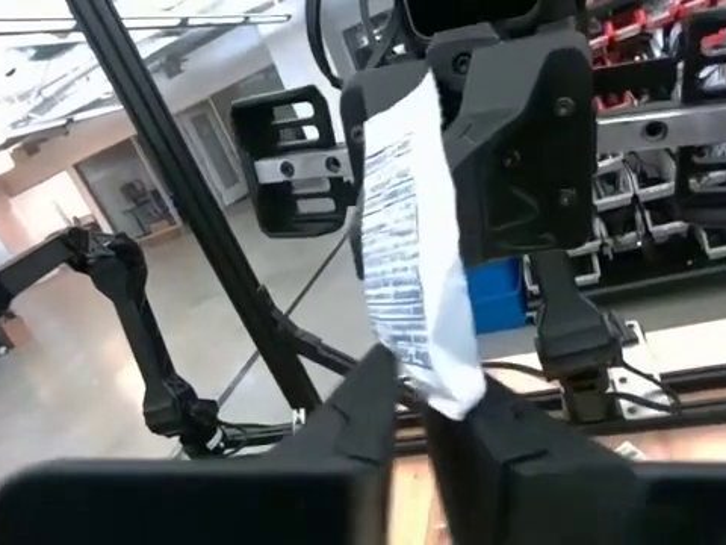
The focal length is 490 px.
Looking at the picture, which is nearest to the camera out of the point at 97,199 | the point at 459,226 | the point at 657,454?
the point at 459,226

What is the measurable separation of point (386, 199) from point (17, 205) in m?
5.99

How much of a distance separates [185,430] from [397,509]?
37.6 centimetres

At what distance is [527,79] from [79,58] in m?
5.57

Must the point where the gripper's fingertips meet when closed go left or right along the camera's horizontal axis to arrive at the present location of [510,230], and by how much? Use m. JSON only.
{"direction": "right", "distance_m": 0.032}

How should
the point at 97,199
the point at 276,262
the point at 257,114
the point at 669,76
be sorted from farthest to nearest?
the point at 97,199 → the point at 276,262 → the point at 257,114 → the point at 669,76

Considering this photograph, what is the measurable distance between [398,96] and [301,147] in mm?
59

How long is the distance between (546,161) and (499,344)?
216.6 cm

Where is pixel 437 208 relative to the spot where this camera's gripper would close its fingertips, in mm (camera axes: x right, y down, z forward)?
(3, -30, -28)

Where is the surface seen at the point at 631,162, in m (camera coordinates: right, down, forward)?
(1.061, -0.433, 1.942)

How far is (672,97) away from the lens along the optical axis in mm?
144

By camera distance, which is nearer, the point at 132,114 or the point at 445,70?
the point at 445,70

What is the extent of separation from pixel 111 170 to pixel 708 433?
560.5cm

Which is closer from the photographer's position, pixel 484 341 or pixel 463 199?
pixel 463 199

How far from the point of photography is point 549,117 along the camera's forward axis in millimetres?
133

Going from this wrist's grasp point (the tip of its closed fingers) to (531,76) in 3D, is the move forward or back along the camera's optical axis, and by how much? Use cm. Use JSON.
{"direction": "forward", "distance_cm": 2.0}

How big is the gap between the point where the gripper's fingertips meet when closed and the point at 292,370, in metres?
0.57

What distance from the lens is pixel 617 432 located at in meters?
0.57

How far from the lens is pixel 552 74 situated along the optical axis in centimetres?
12.9

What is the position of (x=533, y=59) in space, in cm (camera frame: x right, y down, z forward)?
(4.5, -5.7, 13.1)

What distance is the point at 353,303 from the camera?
323.3 cm

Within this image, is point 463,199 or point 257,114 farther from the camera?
point 257,114

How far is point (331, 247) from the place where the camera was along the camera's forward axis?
14.599 ft

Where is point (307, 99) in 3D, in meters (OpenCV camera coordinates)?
(-0.021, -0.065, 0.185)

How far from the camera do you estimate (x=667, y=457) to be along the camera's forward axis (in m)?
0.52

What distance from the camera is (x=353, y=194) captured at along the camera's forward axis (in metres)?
0.20

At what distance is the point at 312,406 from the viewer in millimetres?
681
